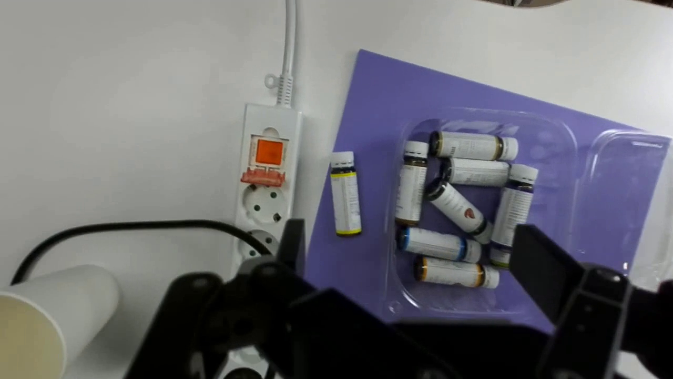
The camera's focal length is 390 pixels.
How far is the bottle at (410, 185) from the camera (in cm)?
35.3
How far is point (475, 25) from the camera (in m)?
0.36
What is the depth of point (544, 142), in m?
0.38
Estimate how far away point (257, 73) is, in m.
0.36
